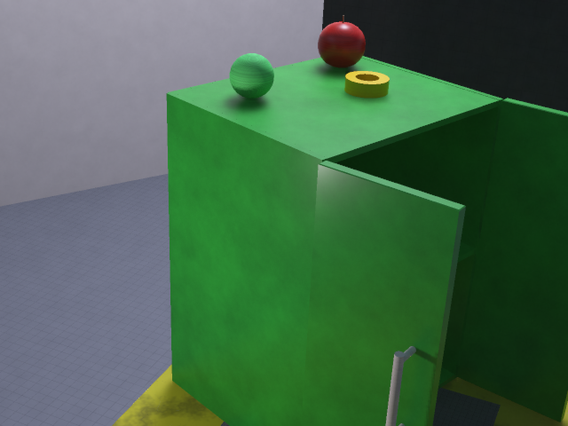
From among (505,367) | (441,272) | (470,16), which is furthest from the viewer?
(470,16)

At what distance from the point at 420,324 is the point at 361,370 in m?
0.111

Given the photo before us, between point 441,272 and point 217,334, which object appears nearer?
point 441,272

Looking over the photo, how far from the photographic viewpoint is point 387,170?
130.2 centimetres

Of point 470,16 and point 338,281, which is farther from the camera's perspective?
point 470,16

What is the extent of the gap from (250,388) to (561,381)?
447 millimetres

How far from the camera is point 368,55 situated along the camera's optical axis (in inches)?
63.71

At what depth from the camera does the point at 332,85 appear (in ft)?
3.763

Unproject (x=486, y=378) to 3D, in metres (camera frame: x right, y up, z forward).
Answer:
(0.308, -0.252, 1.287)

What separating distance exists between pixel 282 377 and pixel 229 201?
23.4cm

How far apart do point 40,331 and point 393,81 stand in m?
1.961

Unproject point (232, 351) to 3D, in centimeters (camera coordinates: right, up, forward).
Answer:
(-7.0, -18.6, 114.2)

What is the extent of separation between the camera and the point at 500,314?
1.235m

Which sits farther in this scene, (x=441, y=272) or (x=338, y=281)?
(x=338, y=281)

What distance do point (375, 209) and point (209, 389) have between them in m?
0.470

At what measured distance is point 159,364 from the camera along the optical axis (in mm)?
2658

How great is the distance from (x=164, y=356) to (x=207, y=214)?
1688mm

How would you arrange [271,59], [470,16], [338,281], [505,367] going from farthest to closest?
[271,59] > [470,16] > [505,367] > [338,281]

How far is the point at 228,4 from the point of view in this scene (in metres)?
3.803

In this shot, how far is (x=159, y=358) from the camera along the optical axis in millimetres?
2683

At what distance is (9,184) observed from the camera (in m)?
3.585

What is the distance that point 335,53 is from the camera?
119.0 centimetres

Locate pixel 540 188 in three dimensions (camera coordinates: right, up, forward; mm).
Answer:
(343, 33, 1130)
